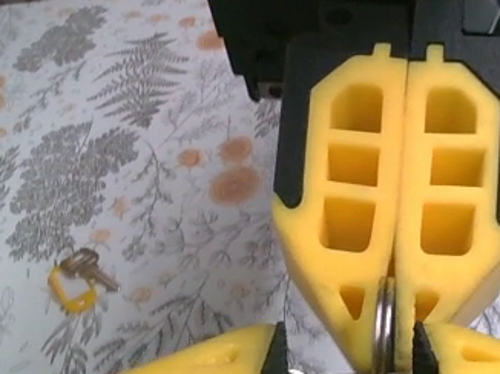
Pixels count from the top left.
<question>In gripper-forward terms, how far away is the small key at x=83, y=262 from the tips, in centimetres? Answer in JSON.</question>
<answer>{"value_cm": 27.3}</answer>
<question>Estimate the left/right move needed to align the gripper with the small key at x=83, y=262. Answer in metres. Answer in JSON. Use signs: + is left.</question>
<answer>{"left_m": 0.186}</answer>
